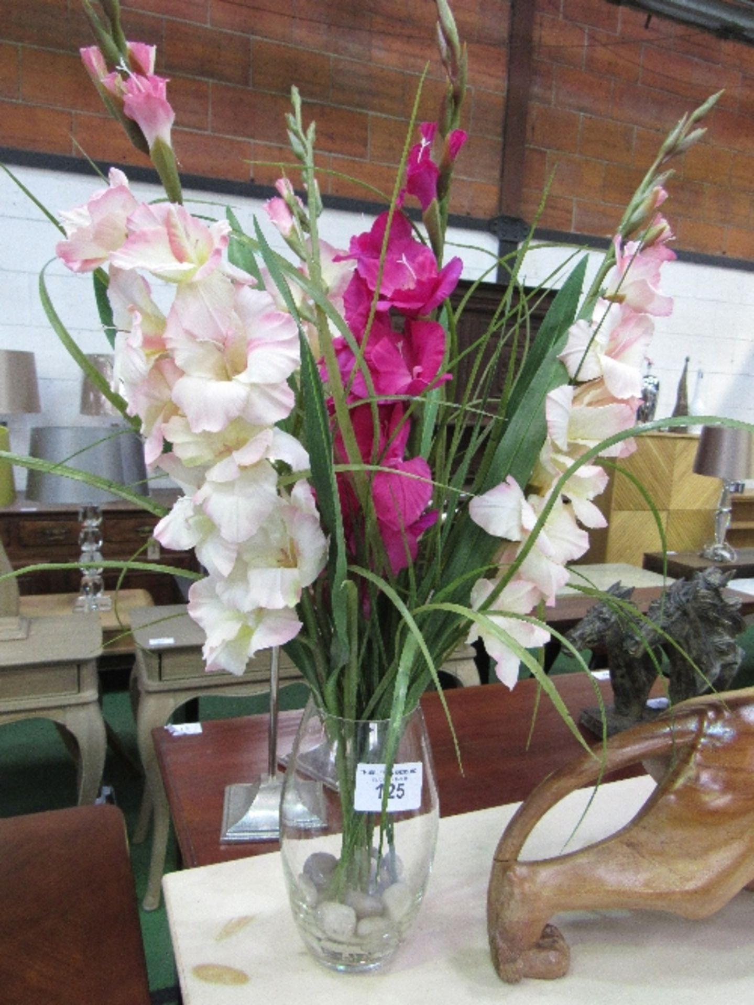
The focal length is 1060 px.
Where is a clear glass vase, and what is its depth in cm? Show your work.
Location: (357, 834)
Opposite edges: (350, 971), (362, 722)
Size in the image = √((362 - 350)² + (971 - 722)²) = 249 px
Actual size ≈ 27.7 cm
Depth = focal length × actual size / size in the image = 1060 × 27.7 / 249 = 117.9 cm
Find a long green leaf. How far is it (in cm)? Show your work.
Location: (327, 495)
Opposite edges: (303, 336), (345, 661)
Size in the image = √((345 - 303)² + (661 - 336)²) = 328 px
Actual size ≈ 32.6 cm
Depth = focal length × actual size / size in the image = 1060 × 32.6 / 328 = 105.4 cm
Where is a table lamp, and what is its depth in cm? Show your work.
Location: (95, 460)
Opposite edges: (85, 426), (93, 609)
Size in the image = √((93 - 85)² + (609 - 426)²) = 183 px
Actual size ≈ 54.5 cm
Depth = focal length × actual size / size in the image = 1060 × 54.5 / 183 = 315.7 cm
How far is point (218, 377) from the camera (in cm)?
99.6
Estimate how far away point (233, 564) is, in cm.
105.5
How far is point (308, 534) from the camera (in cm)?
105.7
